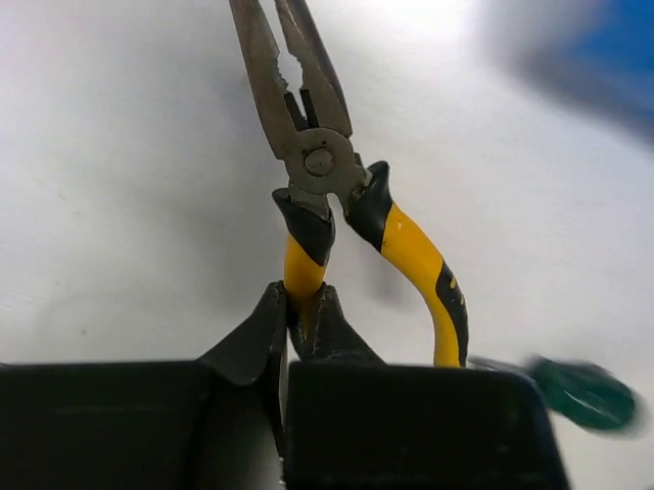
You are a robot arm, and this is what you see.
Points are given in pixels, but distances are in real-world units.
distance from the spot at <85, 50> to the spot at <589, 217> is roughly 229mm
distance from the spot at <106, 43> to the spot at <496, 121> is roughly 156mm
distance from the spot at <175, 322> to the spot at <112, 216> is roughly 68mm
